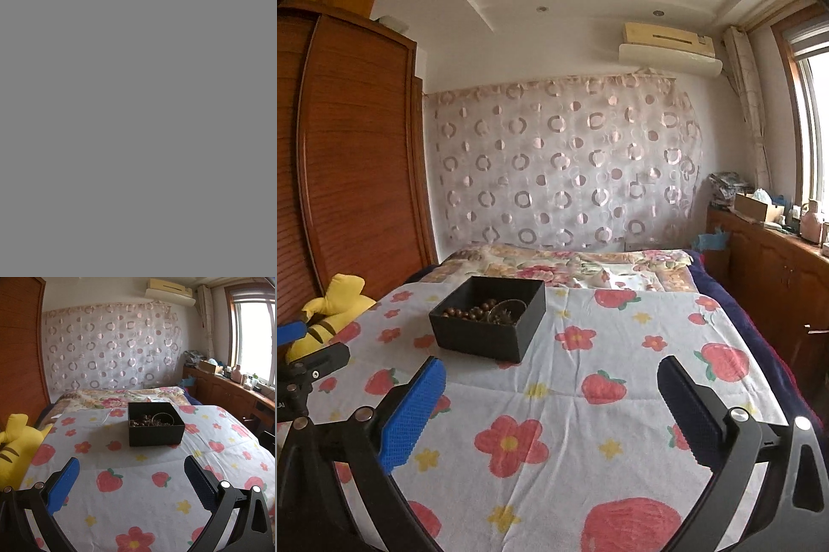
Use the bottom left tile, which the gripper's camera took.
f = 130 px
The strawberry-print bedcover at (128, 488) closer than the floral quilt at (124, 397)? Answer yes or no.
yes

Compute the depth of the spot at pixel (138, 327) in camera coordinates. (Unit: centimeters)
about 173.5 cm

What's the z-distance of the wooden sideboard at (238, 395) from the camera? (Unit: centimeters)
about 113.2 cm

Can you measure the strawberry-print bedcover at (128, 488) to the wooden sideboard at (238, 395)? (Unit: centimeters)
about 152.8 cm

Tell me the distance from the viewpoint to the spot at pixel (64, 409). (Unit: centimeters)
about 95.5 cm

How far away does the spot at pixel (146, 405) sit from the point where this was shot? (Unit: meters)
about 0.380 m

